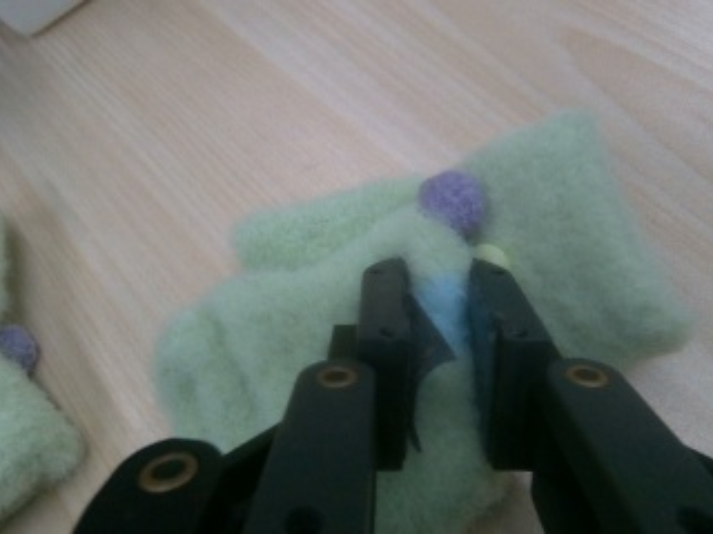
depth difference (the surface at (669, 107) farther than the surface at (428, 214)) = 2.9 cm.
